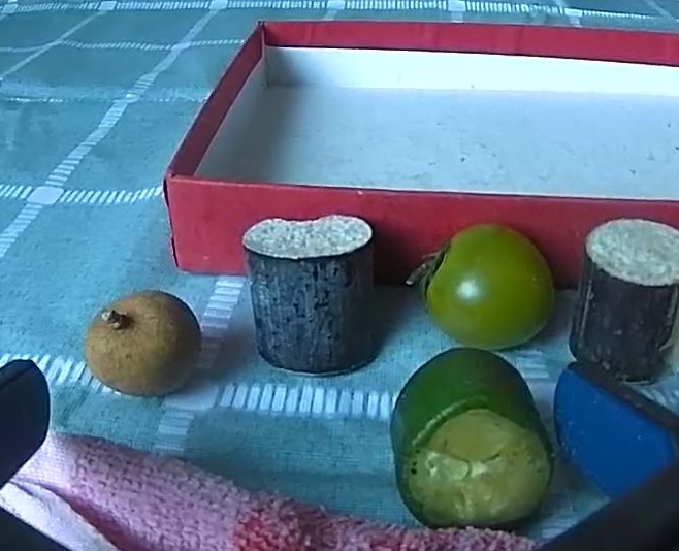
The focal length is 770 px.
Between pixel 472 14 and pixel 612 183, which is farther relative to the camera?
pixel 472 14

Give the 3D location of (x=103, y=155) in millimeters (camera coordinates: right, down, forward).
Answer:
(-104, -52, 325)

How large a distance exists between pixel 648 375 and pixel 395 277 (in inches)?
3.23

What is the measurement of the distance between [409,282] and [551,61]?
8.49 inches

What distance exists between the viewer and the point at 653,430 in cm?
10.9

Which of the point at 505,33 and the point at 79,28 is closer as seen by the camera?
the point at 505,33

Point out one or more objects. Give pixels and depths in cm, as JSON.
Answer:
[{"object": "brown longan", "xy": [142, 342], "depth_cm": 18.5}, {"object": "shallow red tray", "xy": [570, 212], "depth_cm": 21.7}, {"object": "green tomato", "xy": [488, 285], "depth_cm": 20.2}, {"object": "pink towel", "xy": [223, 507], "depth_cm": 14.0}]

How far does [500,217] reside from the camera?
22.0 cm

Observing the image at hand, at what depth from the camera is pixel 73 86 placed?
1.310 feet

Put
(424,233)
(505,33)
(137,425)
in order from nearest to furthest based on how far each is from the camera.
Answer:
1. (137,425)
2. (424,233)
3. (505,33)

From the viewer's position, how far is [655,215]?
0.705ft

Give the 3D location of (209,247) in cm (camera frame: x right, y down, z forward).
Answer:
(-4.0, -0.9, 23.8)

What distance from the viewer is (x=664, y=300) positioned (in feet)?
0.610

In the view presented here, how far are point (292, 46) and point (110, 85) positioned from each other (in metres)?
0.104

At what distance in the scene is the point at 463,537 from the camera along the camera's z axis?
0.143 meters

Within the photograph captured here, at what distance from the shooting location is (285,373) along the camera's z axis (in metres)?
0.208

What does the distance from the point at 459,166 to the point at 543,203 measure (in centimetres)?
9.6

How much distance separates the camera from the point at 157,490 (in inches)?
5.70
